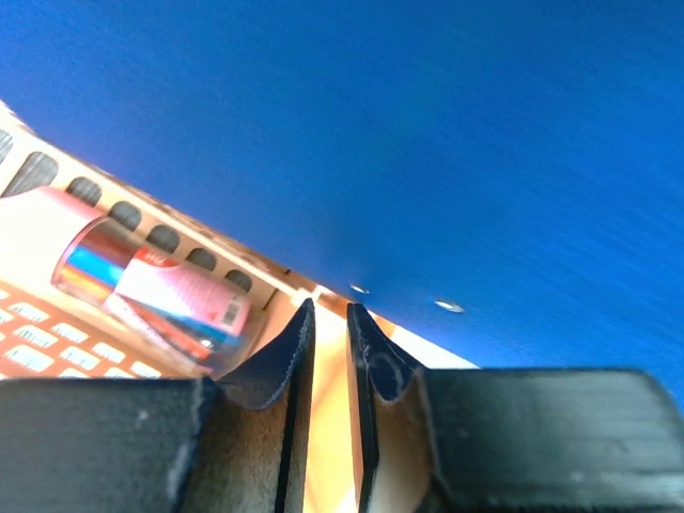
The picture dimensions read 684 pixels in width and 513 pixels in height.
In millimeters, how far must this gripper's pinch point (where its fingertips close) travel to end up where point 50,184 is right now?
174

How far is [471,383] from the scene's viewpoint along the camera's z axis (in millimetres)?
35

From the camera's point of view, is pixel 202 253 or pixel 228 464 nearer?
pixel 228 464

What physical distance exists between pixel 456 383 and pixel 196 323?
19.7cm

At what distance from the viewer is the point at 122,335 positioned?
0.232 meters

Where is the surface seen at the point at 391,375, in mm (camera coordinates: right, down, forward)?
(10, 24, 85)

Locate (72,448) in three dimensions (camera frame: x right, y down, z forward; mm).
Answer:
(-20, 14, 31)

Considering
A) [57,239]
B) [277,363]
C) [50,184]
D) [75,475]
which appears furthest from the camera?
[50,184]

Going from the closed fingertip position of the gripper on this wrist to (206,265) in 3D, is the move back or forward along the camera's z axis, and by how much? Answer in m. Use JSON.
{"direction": "forward", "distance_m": 0.091}

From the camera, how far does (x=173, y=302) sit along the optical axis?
0.207 m

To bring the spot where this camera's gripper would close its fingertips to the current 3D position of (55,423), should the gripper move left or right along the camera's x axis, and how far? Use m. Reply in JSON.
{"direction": "left", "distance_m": 0.019}

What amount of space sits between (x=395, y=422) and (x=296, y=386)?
1.41 inches

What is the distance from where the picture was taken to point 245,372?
87mm

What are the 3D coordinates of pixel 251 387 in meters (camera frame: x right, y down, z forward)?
(-0.017, 0.024, 0.077)

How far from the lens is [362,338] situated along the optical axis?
0.356 feet

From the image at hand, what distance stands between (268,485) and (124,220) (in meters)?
0.208

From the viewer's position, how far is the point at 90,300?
0.658ft

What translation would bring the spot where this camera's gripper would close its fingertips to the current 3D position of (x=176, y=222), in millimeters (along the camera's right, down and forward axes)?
(-87, -38, 79)

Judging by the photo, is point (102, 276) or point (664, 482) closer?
point (664, 482)

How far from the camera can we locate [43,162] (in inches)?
8.56

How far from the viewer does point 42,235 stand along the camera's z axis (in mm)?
189

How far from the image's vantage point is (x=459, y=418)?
34 millimetres

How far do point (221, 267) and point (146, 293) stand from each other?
0.050 m

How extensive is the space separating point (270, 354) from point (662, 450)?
0.254ft

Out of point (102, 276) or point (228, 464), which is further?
point (102, 276)

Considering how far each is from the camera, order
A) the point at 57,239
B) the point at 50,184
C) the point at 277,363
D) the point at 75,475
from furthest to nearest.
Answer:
the point at 50,184
the point at 57,239
the point at 277,363
the point at 75,475

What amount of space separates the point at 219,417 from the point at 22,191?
242mm
